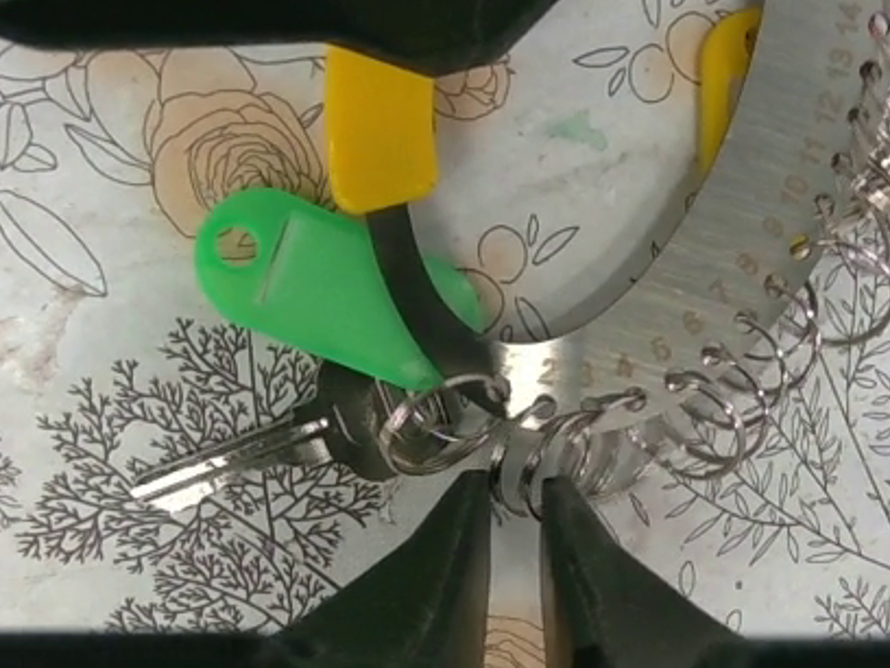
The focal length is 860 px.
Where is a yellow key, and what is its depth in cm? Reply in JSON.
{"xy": [382, 156], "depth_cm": 12.5}
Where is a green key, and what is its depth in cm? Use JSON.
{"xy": [284, 265], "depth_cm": 12.8}
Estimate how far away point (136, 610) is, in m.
0.142
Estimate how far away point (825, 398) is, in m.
0.171
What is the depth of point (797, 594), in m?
0.177
